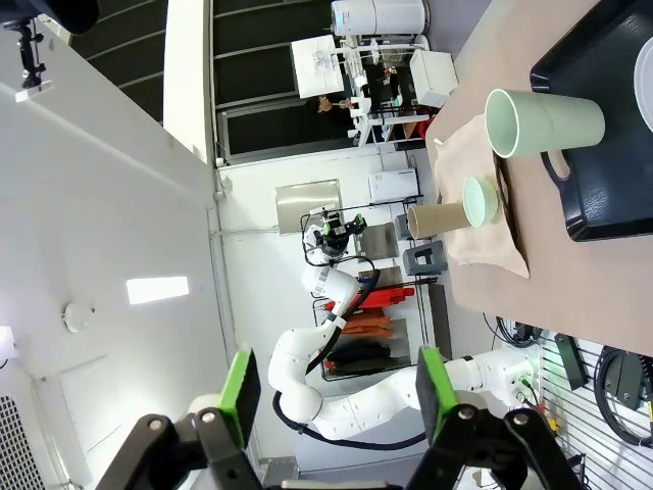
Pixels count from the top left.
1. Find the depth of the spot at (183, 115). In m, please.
3.795 meters
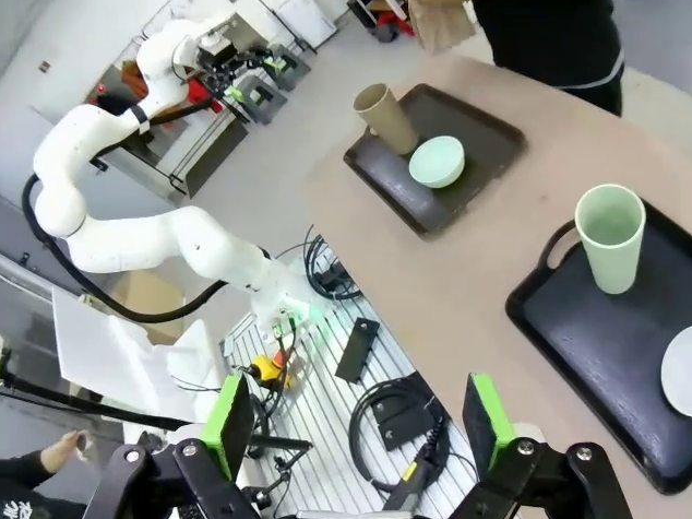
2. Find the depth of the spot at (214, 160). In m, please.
4.033 meters
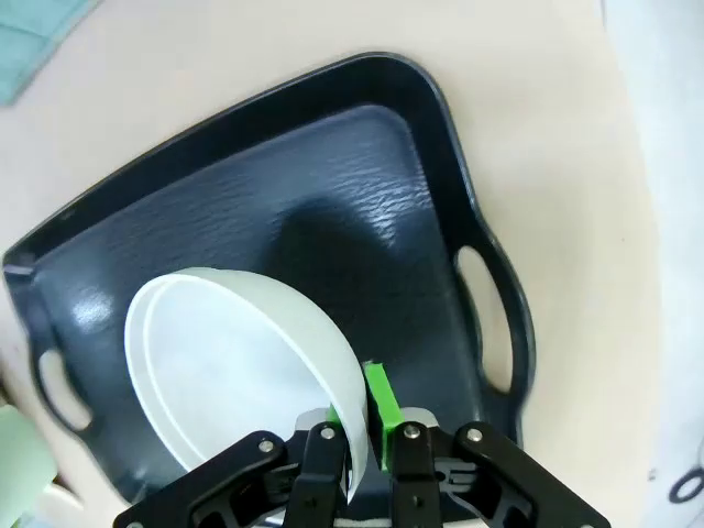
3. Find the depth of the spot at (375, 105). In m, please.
0.187 meters
